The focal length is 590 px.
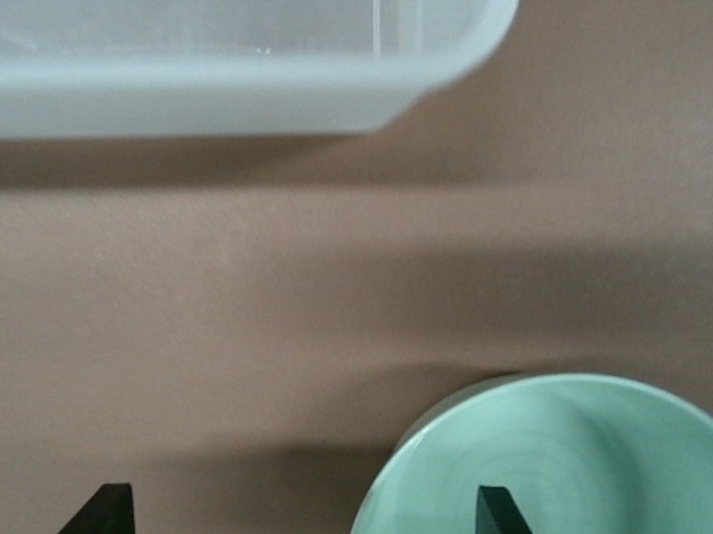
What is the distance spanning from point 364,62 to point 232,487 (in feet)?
0.52

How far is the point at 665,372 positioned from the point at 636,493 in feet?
0.14

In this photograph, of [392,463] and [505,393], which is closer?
[392,463]

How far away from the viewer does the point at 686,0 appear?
19.2 cm

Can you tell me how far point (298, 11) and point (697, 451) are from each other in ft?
0.59

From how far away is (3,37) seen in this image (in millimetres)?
187

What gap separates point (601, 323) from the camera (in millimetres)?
198

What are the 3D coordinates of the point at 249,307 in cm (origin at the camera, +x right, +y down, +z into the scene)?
(-3.6, 1.3, 19.5)

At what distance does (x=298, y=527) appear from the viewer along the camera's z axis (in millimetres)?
200

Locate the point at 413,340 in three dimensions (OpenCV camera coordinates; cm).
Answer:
(1.9, 2.5, 19.7)

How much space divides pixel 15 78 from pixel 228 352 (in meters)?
0.12

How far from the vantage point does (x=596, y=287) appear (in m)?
0.20

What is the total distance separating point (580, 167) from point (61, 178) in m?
0.17

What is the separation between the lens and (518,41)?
0.19 metres

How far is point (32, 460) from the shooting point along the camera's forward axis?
7.74 inches

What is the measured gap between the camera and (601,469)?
19.9 centimetres

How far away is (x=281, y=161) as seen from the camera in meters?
0.19

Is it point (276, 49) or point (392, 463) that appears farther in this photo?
point (276, 49)

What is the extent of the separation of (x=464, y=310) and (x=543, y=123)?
6.5 centimetres

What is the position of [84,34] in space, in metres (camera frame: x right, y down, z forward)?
(-0.087, -0.074, 0.188)

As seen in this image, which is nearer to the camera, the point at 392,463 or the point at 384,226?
the point at 392,463
